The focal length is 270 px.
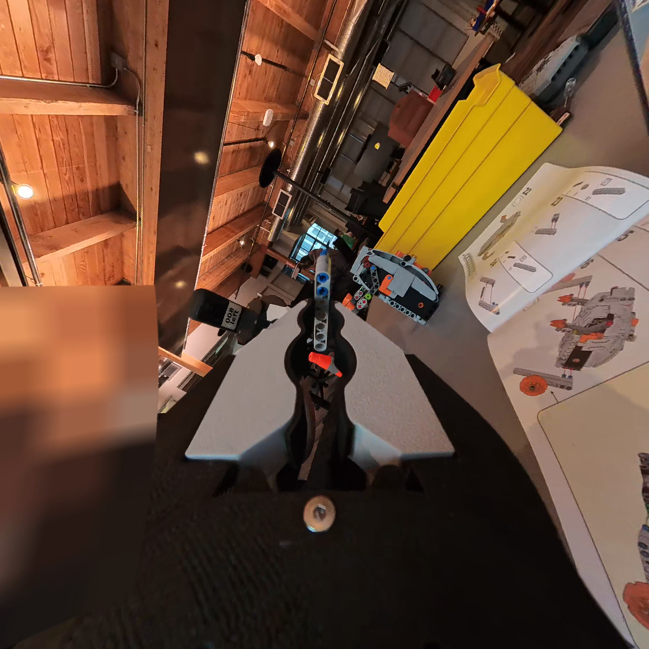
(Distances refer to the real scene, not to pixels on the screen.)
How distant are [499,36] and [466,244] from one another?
6787 mm

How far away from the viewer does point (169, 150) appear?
111.57 inches

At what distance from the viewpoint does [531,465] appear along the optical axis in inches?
5.67

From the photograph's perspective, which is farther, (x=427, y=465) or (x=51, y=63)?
(x=51, y=63)

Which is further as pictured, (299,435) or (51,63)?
(51,63)

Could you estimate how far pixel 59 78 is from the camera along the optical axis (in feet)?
7.138

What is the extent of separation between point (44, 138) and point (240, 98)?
120.75 inches

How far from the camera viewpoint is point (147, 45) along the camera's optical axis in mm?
2323

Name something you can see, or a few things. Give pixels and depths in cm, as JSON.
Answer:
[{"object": "yellow bin", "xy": [467, 165], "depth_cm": 34.3}, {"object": "open instruction booklet", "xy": [579, 281], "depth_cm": 16.7}, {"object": "partly built grey model", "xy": [397, 281], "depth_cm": 34.2}]

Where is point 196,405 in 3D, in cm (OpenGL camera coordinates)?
(-3.6, -2.3, -7.6)

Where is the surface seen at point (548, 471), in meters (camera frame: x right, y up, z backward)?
(0.110, -0.072, -0.134)

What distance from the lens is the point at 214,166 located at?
111.72 inches

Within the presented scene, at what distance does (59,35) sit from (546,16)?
5.829m

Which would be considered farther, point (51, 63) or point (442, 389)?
point (51, 63)

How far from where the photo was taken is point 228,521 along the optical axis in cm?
4.9

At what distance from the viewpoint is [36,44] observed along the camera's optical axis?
6.413 ft

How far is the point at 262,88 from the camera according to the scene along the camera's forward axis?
4704mm

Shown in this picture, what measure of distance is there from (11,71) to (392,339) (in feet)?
10.761
